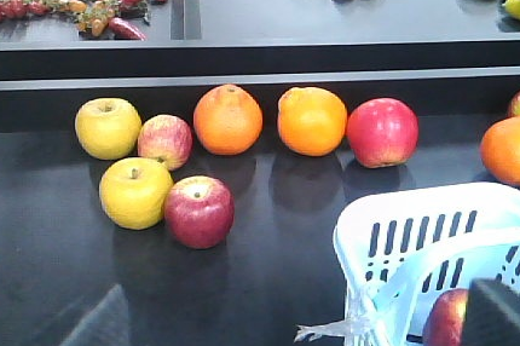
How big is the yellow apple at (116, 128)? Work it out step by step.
Actual span ≈ 7.7 cm
Opposite edges: (75, 128), (139, 128)
Apparent span = 139 - 75 = 64 px
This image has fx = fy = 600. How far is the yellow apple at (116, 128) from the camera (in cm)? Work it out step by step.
Depth = focal length × actual span / apparent span = 600 × 7.7 / 64 = 72.2 cm
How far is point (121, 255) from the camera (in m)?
0.66
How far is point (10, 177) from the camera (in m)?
0.75
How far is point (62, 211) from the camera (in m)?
0.71
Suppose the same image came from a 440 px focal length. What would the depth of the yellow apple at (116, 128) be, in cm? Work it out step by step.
Depth = focal length × actual span / apparent span = 440 × 7.7 / 64 = 52.9 cm
